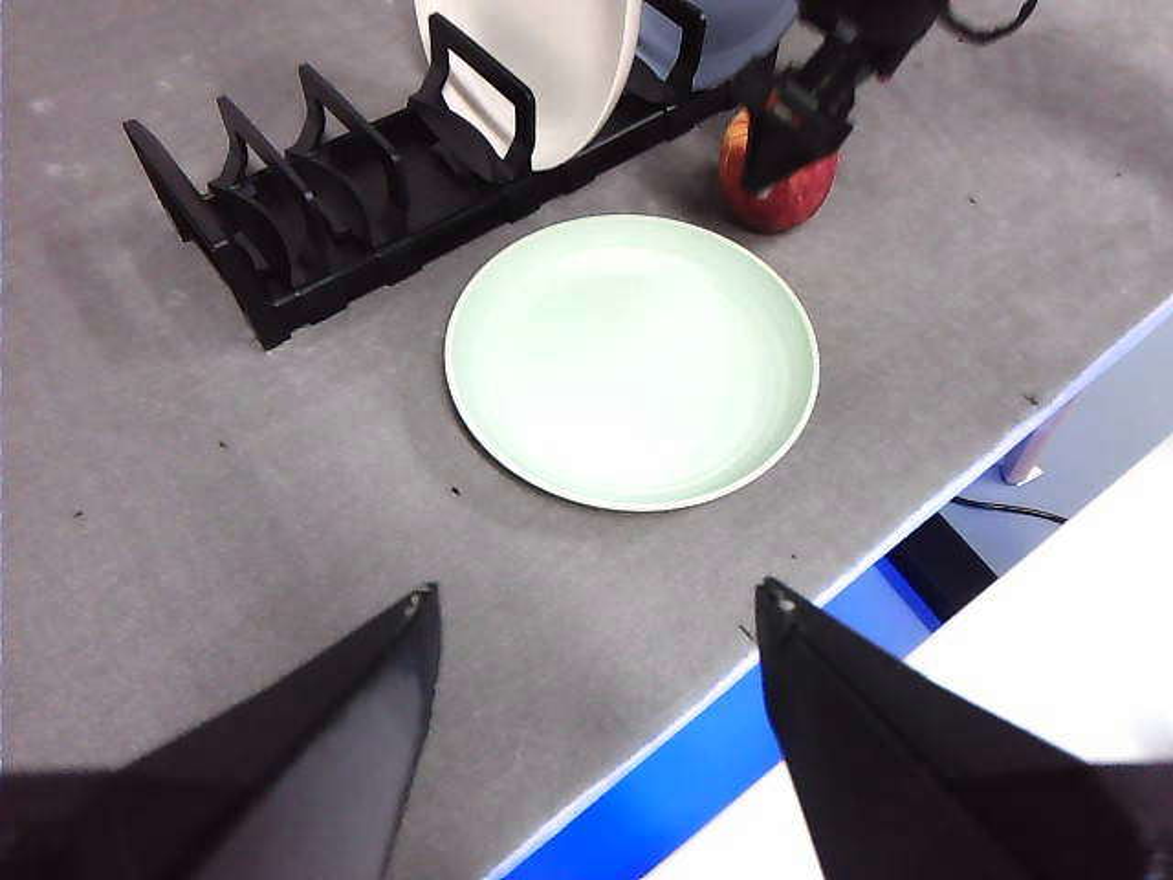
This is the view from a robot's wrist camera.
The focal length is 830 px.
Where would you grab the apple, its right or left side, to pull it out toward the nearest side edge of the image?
right
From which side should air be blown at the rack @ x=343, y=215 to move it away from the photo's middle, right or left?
right
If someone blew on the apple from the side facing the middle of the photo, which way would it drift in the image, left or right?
right
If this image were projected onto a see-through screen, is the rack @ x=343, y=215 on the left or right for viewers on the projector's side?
left
